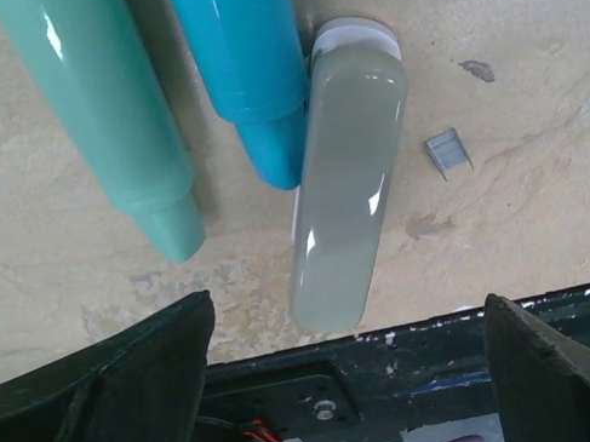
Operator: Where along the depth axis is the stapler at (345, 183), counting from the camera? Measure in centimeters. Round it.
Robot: approximately 16 centimetres
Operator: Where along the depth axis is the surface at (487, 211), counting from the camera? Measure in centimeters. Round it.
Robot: approximately 22 centimetres
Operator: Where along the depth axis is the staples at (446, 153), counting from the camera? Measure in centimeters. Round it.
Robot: approximately 20 centimetres
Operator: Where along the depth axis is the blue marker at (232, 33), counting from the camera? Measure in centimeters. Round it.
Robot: approximately 14 centimetres
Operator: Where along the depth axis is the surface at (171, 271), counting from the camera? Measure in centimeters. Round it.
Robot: approximately 26 centimetres
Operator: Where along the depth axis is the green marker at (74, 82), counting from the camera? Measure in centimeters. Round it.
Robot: approximately 16 centimetres
